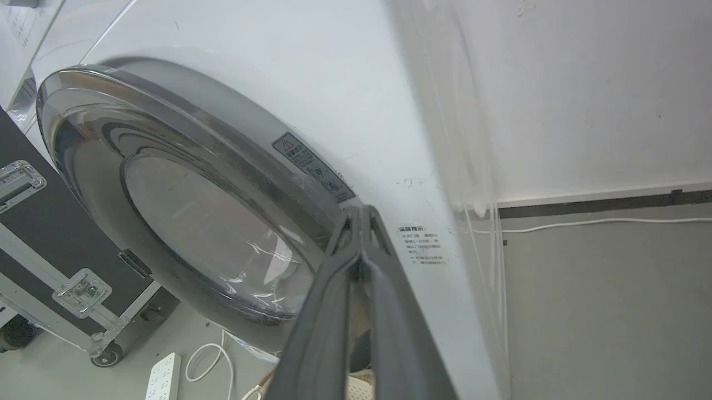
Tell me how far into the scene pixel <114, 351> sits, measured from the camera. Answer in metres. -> 1.009m
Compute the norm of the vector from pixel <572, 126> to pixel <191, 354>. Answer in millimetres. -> 1279mm
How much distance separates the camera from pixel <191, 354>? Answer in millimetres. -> 904mm
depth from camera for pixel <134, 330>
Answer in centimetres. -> 109.5cm
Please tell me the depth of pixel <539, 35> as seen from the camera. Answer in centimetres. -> 51.4cm
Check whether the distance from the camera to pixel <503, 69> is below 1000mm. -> yes
